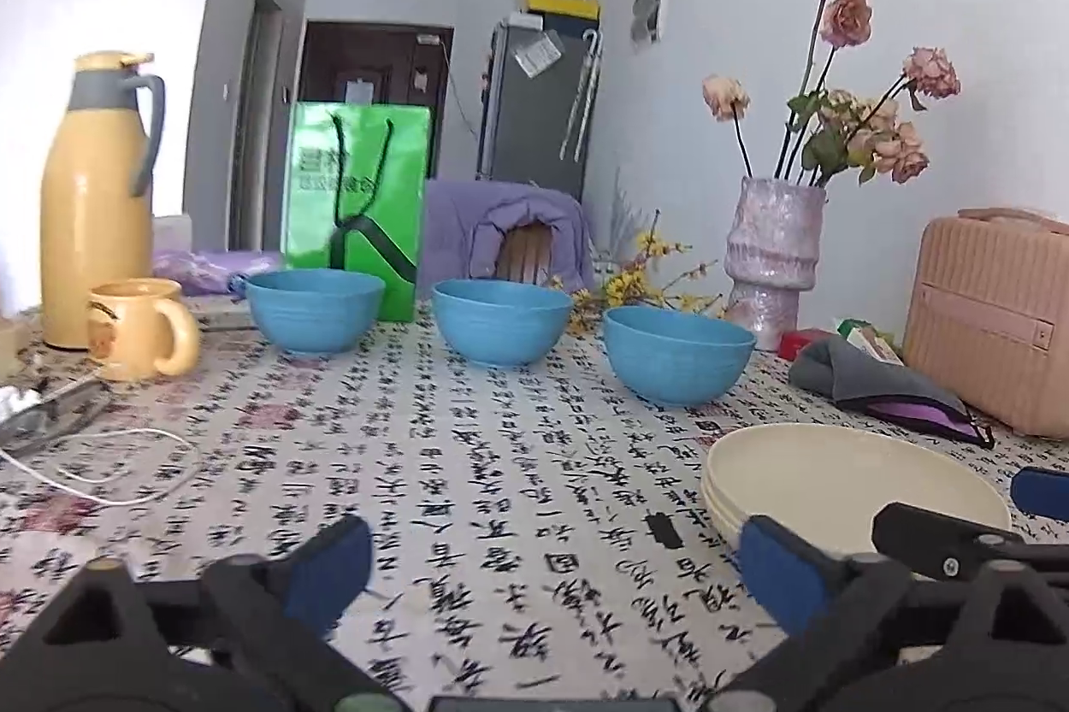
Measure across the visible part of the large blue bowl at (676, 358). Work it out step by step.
Physical size ≈ 12.5 cm
Edge pixels: (606, 344), (741, 372)
Size in the image = √((741 − 606)² + (372 − 344)²) = 138 px
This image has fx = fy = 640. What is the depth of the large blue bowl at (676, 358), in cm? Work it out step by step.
Depth = focal length × physical size / size in the image = 640 × 12.5 / 138 = 58.0 cm
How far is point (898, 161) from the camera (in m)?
0.695
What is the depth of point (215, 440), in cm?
39.2
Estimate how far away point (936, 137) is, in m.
0.920
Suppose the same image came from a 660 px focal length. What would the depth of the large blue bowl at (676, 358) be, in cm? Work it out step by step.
Depth = focal length × physical size / size in the image = 660 × 12.5 / 138 = 59.8 cm
